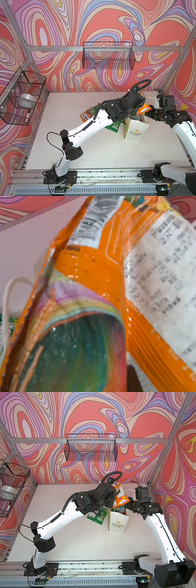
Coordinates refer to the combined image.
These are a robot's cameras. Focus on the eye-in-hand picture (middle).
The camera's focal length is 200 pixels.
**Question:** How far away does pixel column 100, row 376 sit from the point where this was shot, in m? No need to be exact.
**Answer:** 0.07 meters.

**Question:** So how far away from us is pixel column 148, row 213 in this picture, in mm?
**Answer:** 101 millimeters.

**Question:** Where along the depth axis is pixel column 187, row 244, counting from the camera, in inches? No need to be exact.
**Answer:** 4 inches.

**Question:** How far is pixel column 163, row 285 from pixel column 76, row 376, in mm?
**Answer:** 61 millimeters.

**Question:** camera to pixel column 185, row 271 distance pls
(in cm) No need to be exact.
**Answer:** 10 centimeters.

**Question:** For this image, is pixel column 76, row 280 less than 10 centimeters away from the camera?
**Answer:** Yes.

